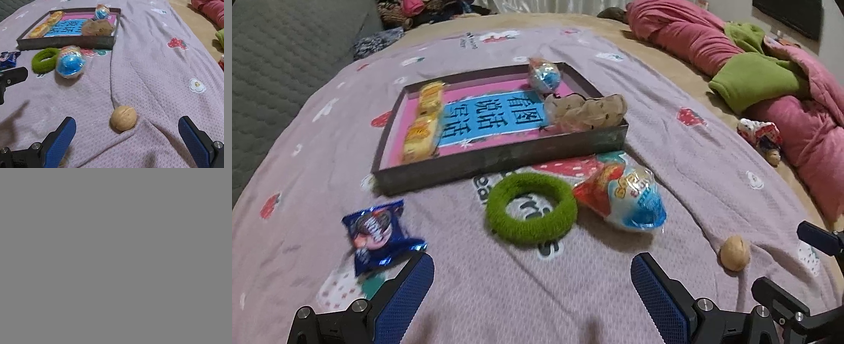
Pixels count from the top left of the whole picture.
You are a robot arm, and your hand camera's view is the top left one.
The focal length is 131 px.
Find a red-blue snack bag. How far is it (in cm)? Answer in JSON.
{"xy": [71, 64], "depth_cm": 18.5}
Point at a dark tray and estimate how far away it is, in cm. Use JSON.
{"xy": [65, 43], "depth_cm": 29.0}
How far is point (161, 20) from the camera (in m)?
0.449
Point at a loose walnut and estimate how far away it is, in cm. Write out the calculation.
Position in the image: (123, 117)
Endpoints: (117, 131), (130, 106)
Size in the image = sqrt((130 - 117)**2 + (131 - 106)**2) = 28 px
Physical size ~ 3.7 cm
Depth = focal length * physical size / size in the image = 131 * 3.7 / 28 = 17.3 cm
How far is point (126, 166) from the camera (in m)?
0.131
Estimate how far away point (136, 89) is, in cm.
21.1
